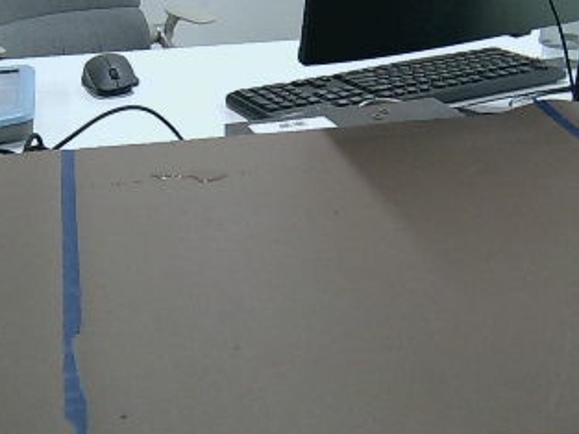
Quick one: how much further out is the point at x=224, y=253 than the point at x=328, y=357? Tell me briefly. I'd say 3.8 in.
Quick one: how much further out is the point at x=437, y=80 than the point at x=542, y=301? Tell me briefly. I'd say 25.7 in.
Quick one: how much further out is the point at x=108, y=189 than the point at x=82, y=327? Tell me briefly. I'd say 6.4 in.
